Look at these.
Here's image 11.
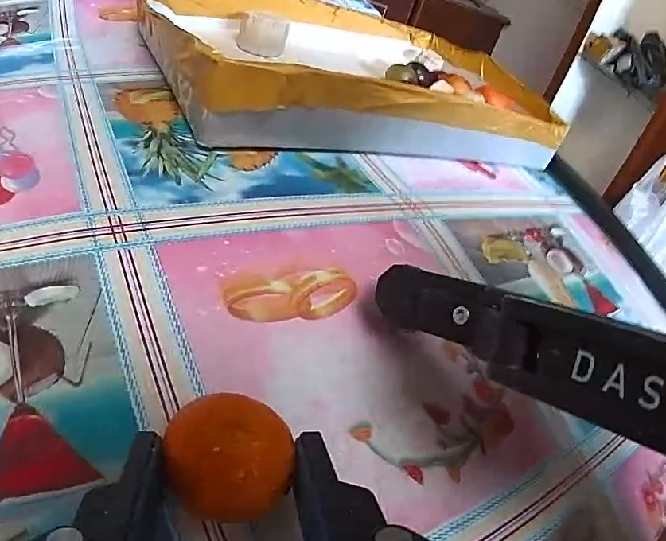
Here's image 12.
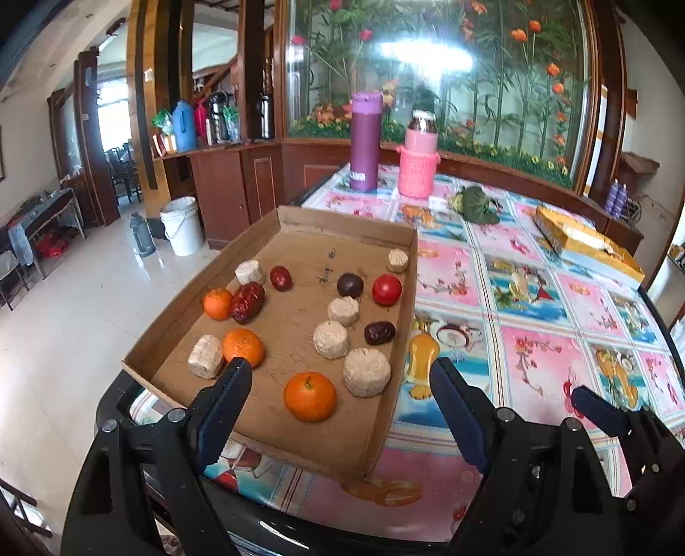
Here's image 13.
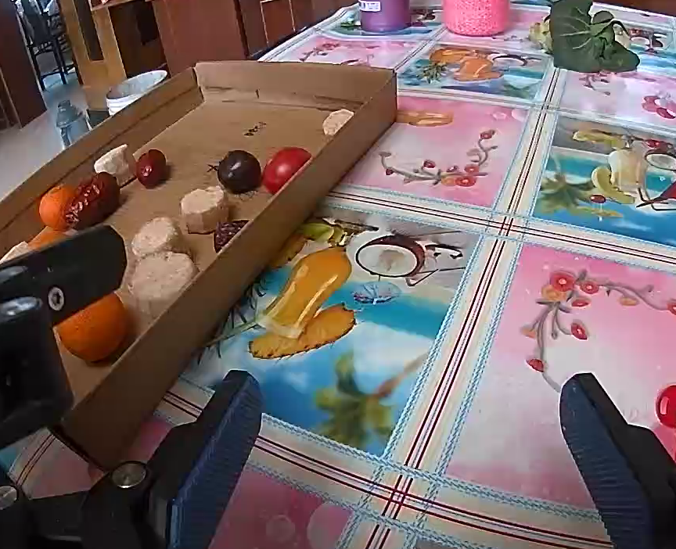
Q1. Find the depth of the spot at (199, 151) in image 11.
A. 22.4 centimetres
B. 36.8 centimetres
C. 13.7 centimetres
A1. A.

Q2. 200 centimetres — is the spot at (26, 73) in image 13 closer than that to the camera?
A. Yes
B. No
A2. B.

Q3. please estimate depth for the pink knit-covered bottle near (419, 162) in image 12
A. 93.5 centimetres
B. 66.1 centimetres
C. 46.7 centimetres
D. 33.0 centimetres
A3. C.

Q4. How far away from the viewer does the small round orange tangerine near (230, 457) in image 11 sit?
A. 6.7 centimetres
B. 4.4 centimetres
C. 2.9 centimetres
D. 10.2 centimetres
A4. D.

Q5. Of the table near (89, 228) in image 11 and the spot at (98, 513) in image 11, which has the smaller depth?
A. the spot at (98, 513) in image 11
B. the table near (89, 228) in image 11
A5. A.

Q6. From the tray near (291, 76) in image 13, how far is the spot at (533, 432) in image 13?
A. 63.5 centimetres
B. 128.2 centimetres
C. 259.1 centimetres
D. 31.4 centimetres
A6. D.

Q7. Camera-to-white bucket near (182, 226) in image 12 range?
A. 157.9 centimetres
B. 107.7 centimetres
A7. A.

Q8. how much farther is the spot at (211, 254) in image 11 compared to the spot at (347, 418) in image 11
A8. 2.7 centimetres.

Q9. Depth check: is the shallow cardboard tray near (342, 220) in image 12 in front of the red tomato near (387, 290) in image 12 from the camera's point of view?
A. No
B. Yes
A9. A.

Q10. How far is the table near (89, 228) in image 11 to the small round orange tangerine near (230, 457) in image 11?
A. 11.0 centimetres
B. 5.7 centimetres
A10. A.

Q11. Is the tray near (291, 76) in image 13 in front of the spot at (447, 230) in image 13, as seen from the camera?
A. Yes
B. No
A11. B.

